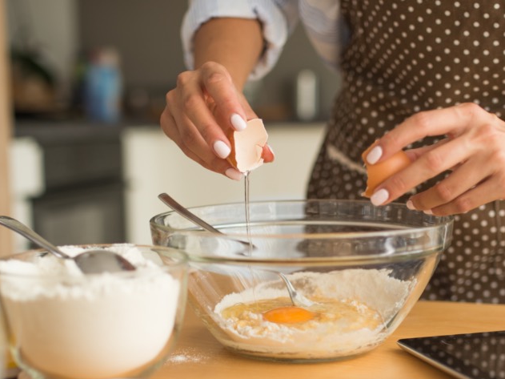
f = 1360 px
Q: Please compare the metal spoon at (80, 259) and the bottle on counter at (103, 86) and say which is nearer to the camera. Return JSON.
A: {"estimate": "metal spoon"}
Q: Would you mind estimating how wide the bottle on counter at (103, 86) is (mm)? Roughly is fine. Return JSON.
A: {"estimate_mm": 93}
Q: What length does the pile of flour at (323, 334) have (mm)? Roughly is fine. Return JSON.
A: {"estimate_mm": 149}
